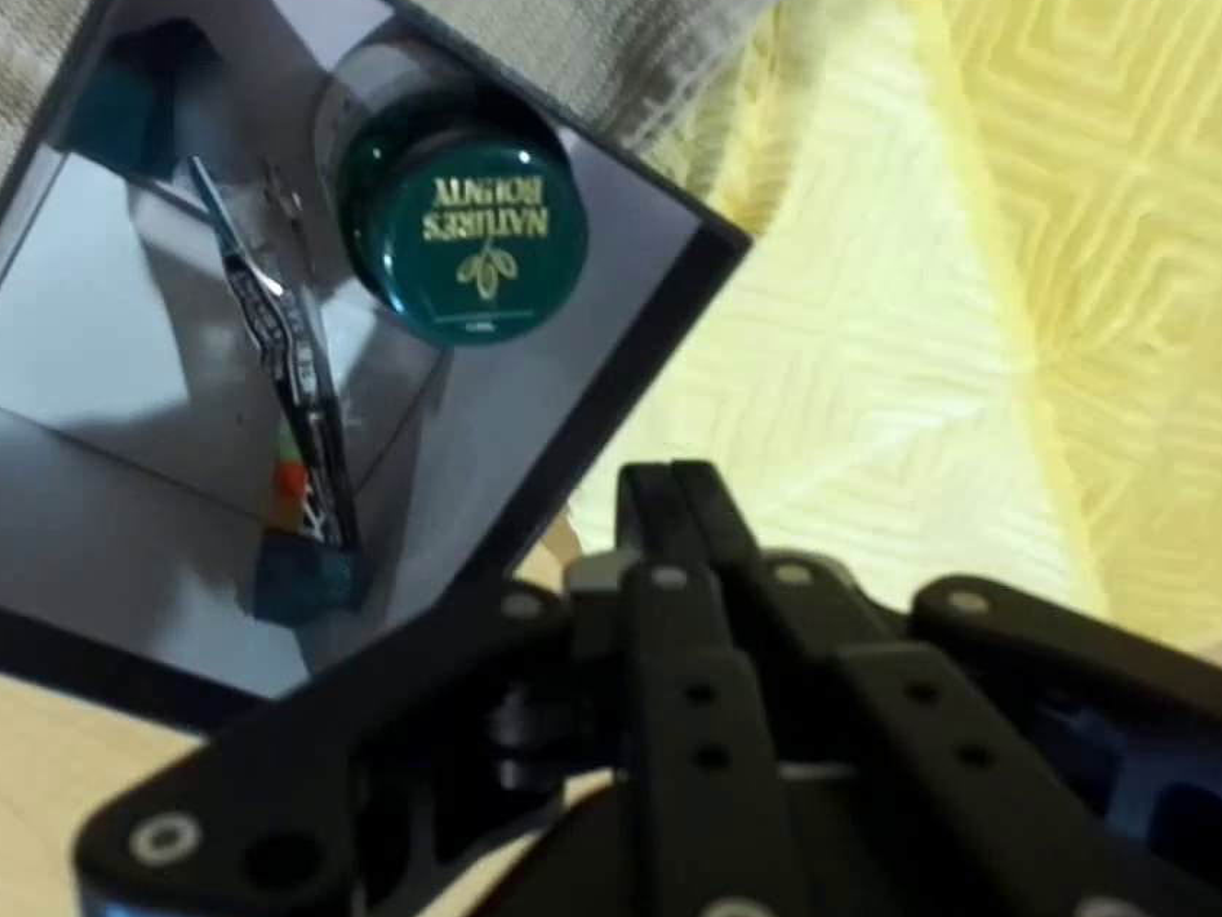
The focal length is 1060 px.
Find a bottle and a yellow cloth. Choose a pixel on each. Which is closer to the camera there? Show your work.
Bottle: pixel (441, 160), depth ≈ 18.2 cm
Yellow cloth: pixel (1035, 377), depth ≈ 36.9 cm
Depths: 18.2 < 36.9
Closer to the camera: bottle
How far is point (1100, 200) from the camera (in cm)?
34.2
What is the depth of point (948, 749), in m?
0.091
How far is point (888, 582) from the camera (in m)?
0.406
